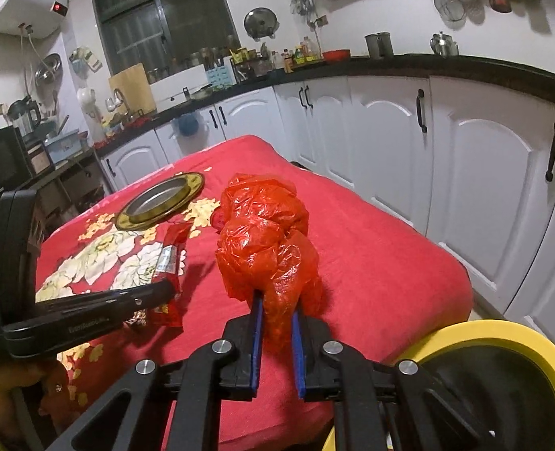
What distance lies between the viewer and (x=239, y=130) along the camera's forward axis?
152.4 cm

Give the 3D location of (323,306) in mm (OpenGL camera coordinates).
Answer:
(35, -61, -178)

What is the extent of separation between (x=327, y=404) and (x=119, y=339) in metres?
0.20

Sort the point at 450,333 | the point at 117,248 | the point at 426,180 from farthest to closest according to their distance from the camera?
the point at 426,180 > the point at 117,248 > the point at 450,333

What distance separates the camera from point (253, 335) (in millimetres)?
82

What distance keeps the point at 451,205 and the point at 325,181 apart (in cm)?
51.1

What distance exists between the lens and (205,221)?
32.6 centimetres

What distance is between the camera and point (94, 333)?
0.10 meters

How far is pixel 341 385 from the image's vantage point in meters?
0.06

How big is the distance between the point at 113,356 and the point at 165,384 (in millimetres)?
179

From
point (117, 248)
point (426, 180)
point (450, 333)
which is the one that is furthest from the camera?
point (426, 180)

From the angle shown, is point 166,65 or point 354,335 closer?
point 354,335

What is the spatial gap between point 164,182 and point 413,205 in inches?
30.14

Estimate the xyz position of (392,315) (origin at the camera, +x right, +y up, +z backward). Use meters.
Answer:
(0.085, -0.065, -0.159)

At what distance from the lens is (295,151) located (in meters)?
1.66

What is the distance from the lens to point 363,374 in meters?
0.06

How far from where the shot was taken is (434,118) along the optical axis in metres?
0.52

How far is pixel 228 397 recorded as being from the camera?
6.3 centimetres

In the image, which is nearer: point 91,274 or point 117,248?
point 91,274

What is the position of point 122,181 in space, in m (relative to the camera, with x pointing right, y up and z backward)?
(-1.029, 0.305, -1.395)

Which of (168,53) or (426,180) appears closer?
(426,180)

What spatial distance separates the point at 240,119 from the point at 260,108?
0.495 ft

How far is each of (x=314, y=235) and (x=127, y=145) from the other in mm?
1557
